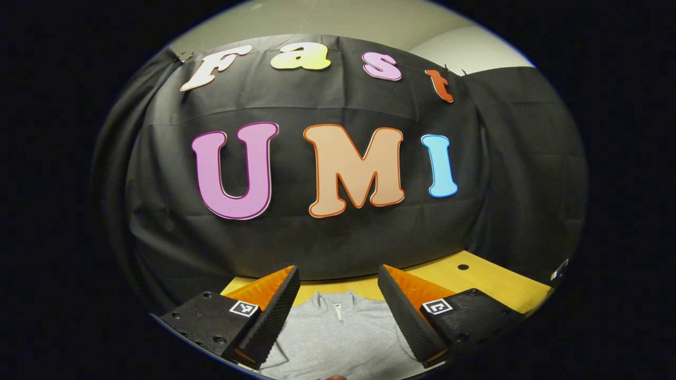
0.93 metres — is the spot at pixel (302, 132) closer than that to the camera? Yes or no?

Yes.

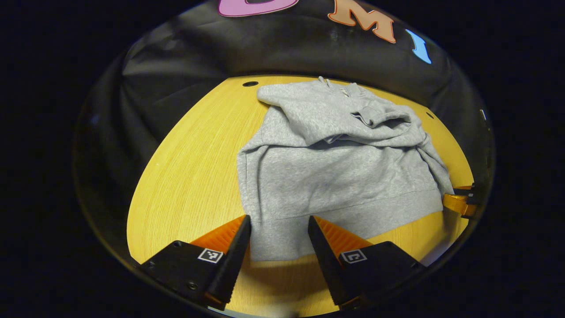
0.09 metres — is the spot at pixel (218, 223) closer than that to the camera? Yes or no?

No.

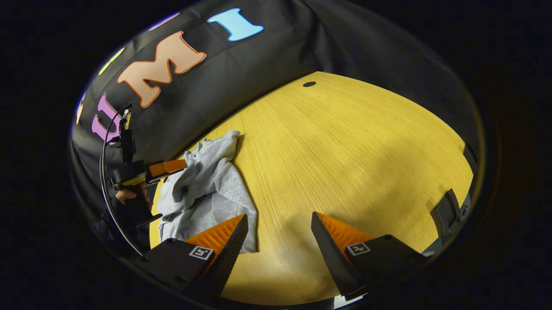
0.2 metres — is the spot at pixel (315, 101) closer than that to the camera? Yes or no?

No.

